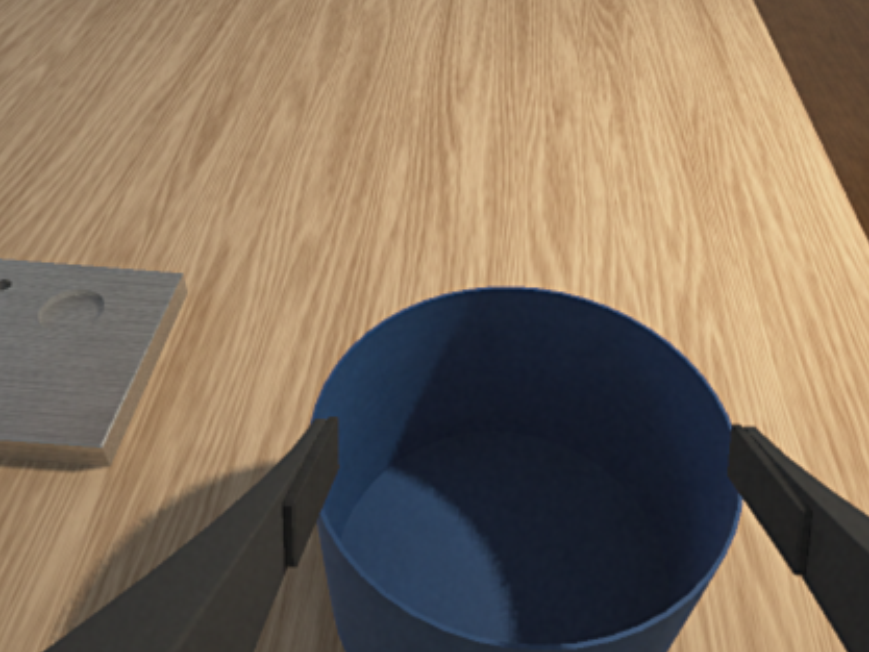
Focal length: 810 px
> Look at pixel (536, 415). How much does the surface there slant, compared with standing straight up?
2°.
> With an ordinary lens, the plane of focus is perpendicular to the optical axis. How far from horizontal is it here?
44°.
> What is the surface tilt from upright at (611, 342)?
1°.
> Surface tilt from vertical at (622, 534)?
90°.
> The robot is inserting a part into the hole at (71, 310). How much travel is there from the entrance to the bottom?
0.3 cm.
